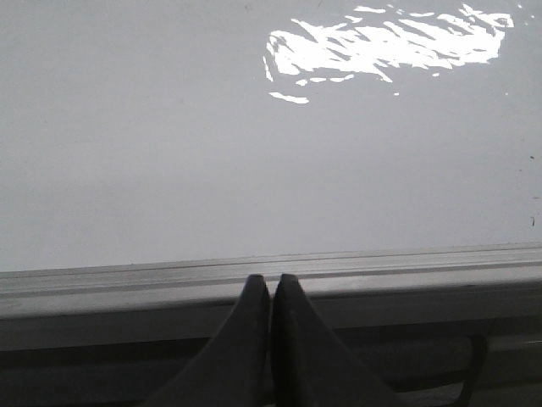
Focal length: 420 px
Query: Distance of point (513, 292) relative to point (251, 164), in millimeters? Digits only.
Result: 127
Query: Where in the image can you see a rail?
Result: (381, 264)
